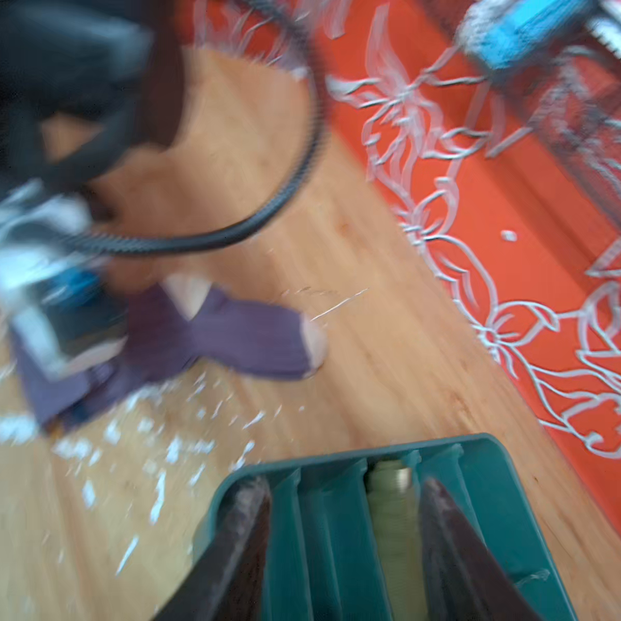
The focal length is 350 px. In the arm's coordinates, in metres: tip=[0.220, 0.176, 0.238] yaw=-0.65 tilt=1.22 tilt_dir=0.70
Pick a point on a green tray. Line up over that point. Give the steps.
Green tray: pixel (323, 578)
Spot straight below the gripper: (177, 570)
Offset right in the picture ~ 0.116 m
Offset up in the picture ~ -0.002 m
Picture right, in the arm's axes = (cos(yaw), sin(yaw)) = (cos(-0.65), sin(-0.65)) = (0.796, -0.605)
Picture up, in the arm's axes = (-sin(yaw), cos(yaw)) = (0.605, 0.796)
Move = offset right * picture right + offset up * picture up = 0.116 * (0.796, -0.605) + (-0.002) * (0.605, 0.796) = (0.091, -0.072) m
Target = tip + move = (0.220, 0.176) + (0.091, -0.072) = (0.311, 0.104) m
Length of the move = sqrt(0.091**2 + (-0.072)**2) = 0.116 m
Lined up already (within 0.02 m)? 0.116 >= 0.02, so no
